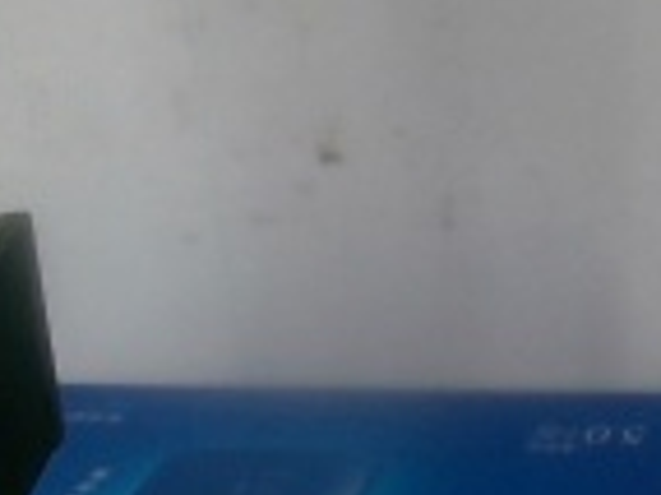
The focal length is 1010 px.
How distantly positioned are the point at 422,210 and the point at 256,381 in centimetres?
8.8

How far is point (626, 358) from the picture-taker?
30.7cm

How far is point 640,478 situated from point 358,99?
137 millimetres

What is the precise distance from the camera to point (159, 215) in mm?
340

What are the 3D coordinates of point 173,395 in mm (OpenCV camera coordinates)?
(-52, 50, 352)

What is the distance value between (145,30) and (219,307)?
0.309 feet

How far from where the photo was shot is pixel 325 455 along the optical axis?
0.296 m

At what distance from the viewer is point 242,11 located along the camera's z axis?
1.012ft

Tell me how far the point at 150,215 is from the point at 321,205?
2.37 inches

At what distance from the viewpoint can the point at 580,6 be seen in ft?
0.907

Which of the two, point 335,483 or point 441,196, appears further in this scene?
point 441,196

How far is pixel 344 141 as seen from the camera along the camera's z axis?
0.312 m

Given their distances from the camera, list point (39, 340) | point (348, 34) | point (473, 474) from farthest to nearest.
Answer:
point (348, 34) → point (473, 474) → point (39, 340)

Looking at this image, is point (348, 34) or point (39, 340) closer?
point (39, 340)

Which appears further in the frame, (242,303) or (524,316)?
(242,303)

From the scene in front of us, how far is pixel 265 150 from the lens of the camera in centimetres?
32.1

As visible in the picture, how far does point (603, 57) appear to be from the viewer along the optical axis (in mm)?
279

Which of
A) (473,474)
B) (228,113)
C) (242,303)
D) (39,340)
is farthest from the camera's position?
(242,303)

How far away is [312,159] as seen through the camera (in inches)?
12.49

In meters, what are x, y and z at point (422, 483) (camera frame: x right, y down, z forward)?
(0.026, 0.064, 0.275)

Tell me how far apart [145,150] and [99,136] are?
0.054ft

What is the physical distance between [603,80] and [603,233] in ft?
0.152

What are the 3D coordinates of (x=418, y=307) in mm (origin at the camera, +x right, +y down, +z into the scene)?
(29, 19, 323)
